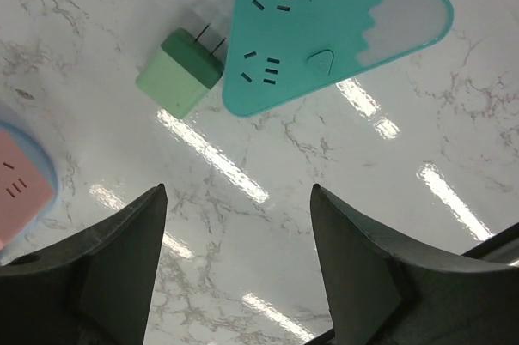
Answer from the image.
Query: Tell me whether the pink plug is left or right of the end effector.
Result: Left.
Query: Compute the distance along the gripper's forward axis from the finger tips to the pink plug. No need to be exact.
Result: 37 mm.
